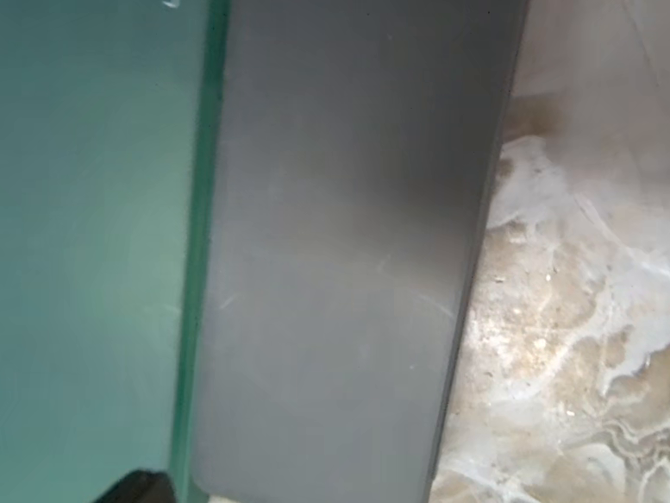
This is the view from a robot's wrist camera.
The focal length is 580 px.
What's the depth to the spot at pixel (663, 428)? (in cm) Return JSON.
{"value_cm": 16.4}
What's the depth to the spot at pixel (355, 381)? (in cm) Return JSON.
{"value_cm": 15.9}
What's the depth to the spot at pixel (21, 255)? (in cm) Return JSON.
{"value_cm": 18.0}
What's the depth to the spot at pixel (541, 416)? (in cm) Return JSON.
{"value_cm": 17.5}
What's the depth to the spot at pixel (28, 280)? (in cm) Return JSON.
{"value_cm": 18.2}
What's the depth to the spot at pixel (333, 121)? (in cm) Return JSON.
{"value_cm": 13.8}
